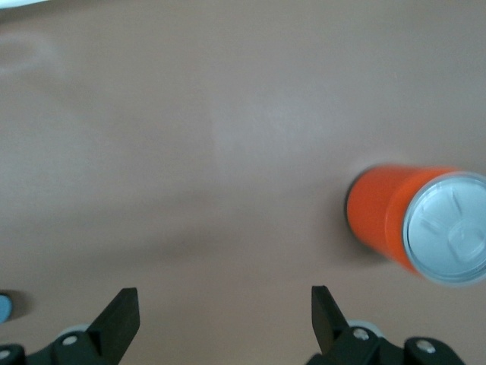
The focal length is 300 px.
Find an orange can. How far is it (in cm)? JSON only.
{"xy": [421, 216], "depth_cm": 42.5}
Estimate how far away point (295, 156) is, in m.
0.610
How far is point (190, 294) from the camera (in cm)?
63.8
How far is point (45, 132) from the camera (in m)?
0.589
